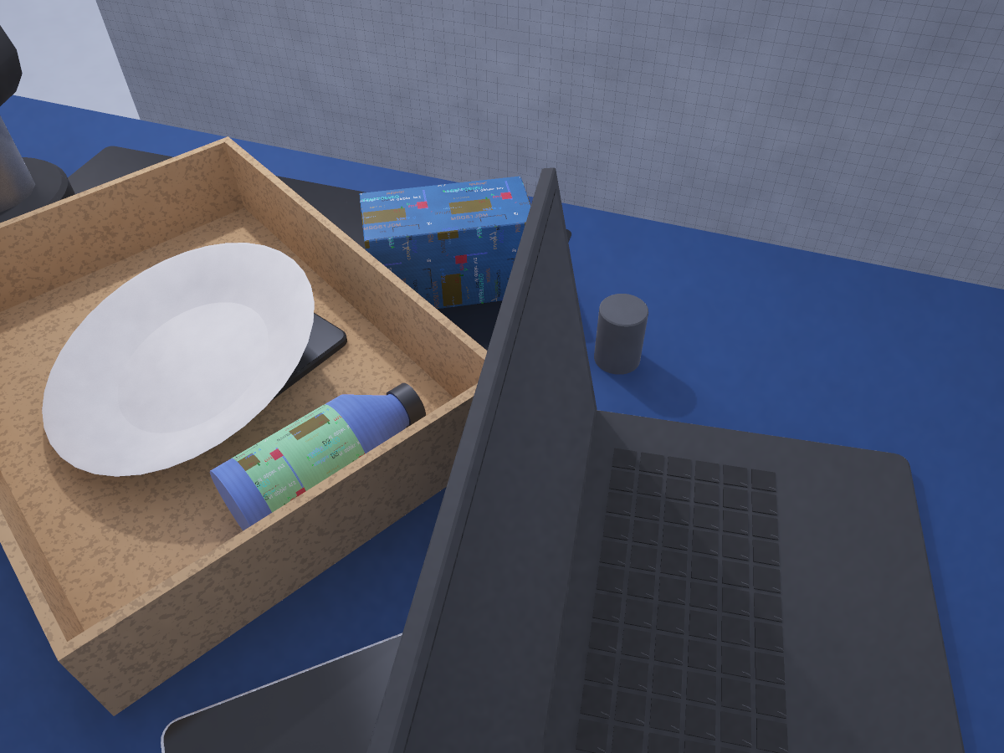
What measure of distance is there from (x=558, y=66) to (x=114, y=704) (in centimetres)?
83.9

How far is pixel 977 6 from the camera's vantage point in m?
0.79

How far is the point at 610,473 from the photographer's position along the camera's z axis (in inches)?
21.33

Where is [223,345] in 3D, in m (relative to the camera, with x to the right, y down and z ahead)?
(-0.214, -0.024, 0.602)

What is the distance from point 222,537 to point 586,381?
0.27m

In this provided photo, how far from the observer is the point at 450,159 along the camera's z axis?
3.725ft

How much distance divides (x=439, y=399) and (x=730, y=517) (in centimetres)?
22.9

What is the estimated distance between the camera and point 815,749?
41.8 cm

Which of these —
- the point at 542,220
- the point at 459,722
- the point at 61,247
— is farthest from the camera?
the point at 61,247

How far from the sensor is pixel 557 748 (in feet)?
1.37

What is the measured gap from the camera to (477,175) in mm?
1139

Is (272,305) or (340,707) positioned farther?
(272,305)

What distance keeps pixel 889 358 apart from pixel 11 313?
2.413ft

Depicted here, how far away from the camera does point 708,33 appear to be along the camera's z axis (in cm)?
89.2

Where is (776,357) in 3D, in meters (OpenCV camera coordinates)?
(0.222, -0.015, 0.634)

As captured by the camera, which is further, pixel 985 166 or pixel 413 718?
pixel 985 166

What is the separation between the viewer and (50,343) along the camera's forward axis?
0.65 m

